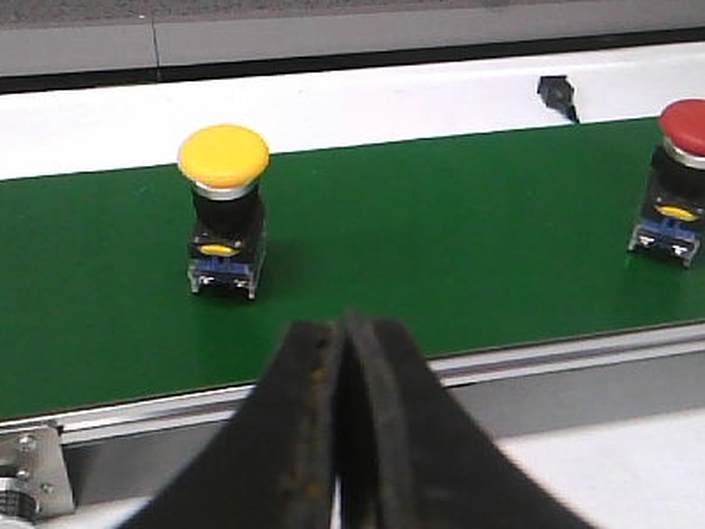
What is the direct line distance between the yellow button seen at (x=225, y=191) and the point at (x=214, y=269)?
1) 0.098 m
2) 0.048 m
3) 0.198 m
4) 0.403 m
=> 2)
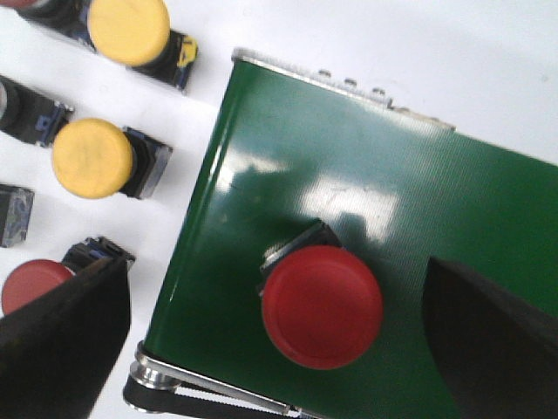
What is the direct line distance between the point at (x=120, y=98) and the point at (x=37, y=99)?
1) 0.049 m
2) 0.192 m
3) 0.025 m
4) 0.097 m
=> 1)
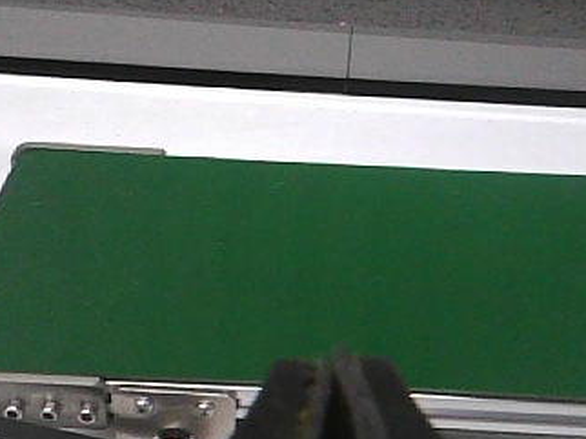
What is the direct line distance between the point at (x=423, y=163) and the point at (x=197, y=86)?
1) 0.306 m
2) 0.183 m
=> 2)
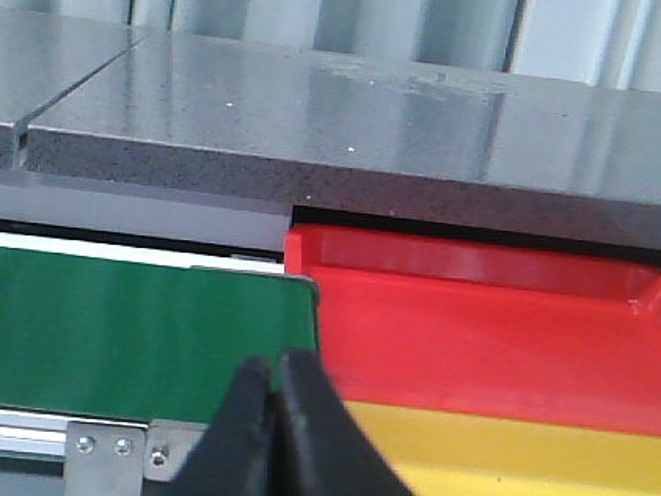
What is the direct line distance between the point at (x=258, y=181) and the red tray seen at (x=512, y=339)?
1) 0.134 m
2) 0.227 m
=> 2)
